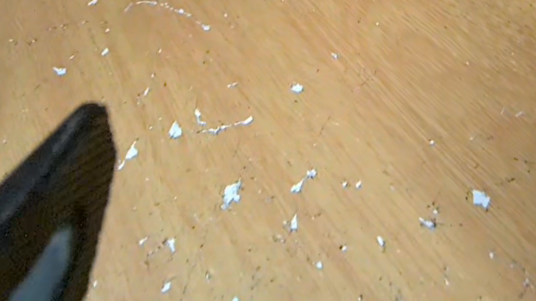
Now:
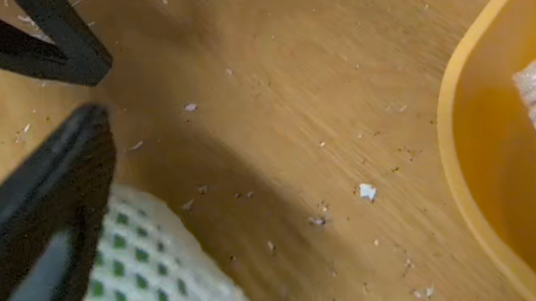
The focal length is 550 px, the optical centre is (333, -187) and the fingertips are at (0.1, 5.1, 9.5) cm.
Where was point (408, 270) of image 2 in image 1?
[527, 290]
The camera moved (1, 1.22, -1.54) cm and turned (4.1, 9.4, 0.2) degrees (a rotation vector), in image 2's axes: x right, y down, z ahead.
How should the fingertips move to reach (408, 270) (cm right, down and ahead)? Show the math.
Same point in image 1: (527, 290)
Lens distortion: small
With the camera's turn undone = (527, 290) rotated by (-4.1, -9.4, -0.2) degrees = (441, 339)
Disparity in y = 339 - 270 = 69 px
Pixels from centre = 339 - (-187) = 526 px
Depth = (focal length * move down - pixels from centre * move ahead) / disparity = (550 * 1.22 - 526 * (-1.54)) / 69 = (671 - (-810.04)) / 69 = 1481.04 / 69 = 21.5 cm
Right of the camera ≈ 2.9 cm
Down from the camera ≈ 16.7 cm
Offset = (right, down, depth) - fingertips = (2.9, 16.7, 21.5) - (0.1, 5.1, 9.5) = (2.8, 11.6, 12.0) cm
Between the fingers? no
